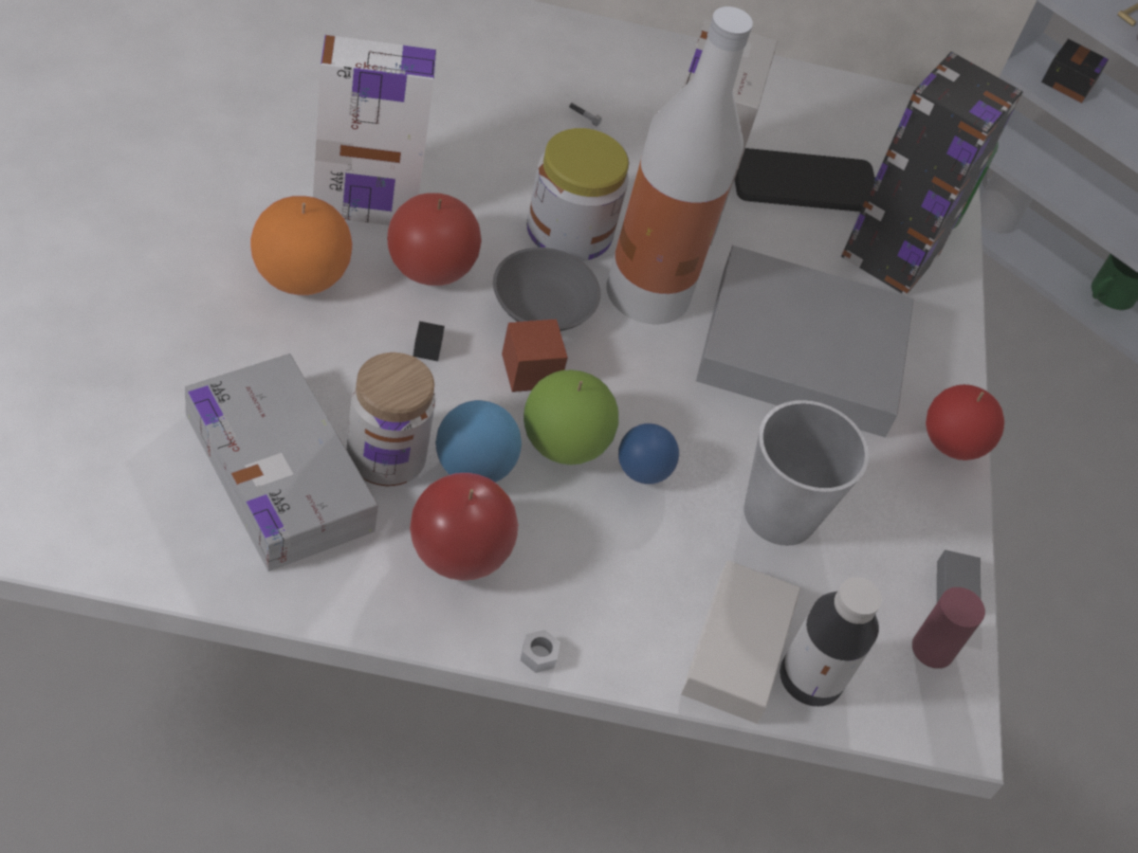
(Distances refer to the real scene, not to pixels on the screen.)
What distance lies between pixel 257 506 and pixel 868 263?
61.9cm

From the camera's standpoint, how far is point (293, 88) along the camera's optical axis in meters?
1.487

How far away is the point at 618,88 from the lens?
5.135 feet

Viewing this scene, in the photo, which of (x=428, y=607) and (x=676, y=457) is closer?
(x=428, y=607)

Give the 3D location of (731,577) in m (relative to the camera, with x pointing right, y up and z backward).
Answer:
(0.123, -0.115, -1.205)

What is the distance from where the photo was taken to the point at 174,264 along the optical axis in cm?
133.4

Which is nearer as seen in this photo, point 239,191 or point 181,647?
point 239,191

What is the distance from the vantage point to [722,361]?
132.7 centimetres

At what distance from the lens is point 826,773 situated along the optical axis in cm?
211.1

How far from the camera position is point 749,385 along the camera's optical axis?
1.340 meters

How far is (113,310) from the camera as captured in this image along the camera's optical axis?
1294 mm

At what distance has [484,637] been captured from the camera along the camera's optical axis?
1.169m

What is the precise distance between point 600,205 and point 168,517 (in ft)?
1.467

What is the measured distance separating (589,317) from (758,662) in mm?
343

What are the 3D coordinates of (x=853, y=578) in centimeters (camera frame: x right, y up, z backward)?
(19.8, -10.6, -111.1)

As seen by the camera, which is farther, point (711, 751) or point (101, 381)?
point (711, 751)

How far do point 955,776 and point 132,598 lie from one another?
2.010 feet
